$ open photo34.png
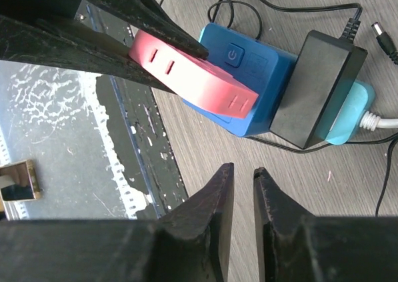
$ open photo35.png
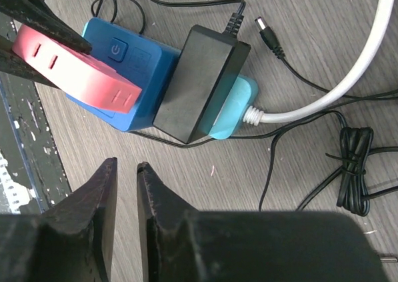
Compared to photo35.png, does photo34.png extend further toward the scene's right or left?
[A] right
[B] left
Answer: B
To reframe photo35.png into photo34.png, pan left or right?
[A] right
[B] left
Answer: B
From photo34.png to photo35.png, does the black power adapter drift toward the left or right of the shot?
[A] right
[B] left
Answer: B
